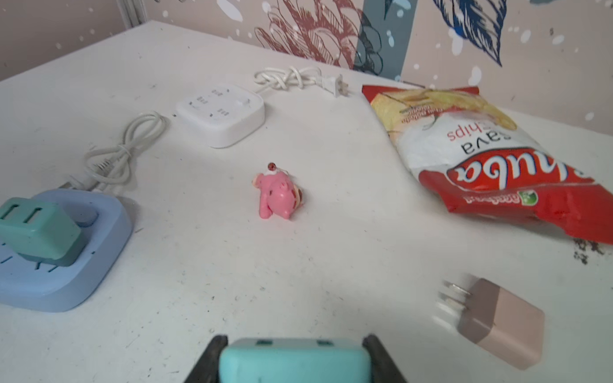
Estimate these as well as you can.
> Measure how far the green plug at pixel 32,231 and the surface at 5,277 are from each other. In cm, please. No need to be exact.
6
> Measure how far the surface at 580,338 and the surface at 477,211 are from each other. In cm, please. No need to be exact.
12
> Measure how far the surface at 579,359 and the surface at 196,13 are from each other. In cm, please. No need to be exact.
77
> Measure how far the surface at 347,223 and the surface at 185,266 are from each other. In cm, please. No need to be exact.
16
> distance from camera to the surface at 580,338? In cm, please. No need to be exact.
24
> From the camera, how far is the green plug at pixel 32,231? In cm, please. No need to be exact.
19
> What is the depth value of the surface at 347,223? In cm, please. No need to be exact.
31
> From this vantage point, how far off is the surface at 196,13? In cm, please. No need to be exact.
64
